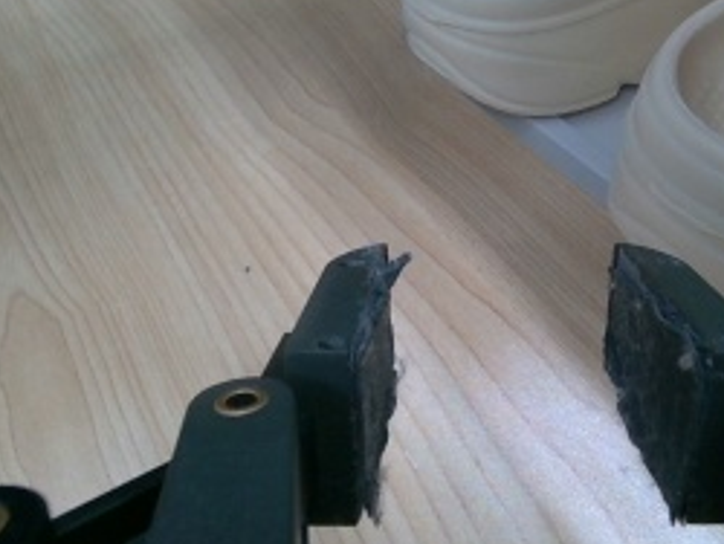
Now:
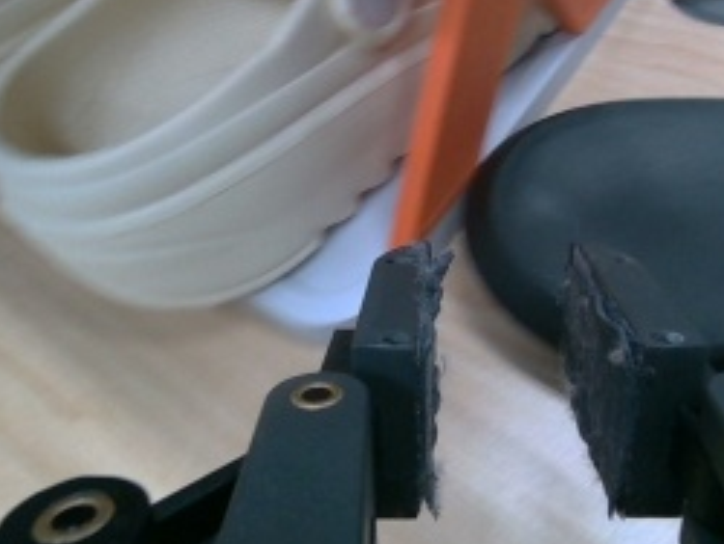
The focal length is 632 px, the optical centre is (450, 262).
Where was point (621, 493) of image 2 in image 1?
on the gripper
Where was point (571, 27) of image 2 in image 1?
out of view
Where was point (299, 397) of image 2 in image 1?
on the gripper
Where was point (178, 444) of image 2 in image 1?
hidden
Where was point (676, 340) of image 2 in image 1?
on the gripper
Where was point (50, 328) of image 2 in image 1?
[552, 300]
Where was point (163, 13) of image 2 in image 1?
out of view
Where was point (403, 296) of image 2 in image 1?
on the gripper
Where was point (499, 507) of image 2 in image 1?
out of view
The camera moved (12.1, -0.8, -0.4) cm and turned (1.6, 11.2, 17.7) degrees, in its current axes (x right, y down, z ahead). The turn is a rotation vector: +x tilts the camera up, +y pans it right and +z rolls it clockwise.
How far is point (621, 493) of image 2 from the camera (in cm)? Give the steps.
Same point in image 1: it moves with the camera, so can't triangulate
Depth by eye ≈ 7.8 cm
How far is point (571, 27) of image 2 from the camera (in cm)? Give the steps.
Same point in image 1: out of view, so can't triangulate
Depth by eye ≈ 21.4 cm
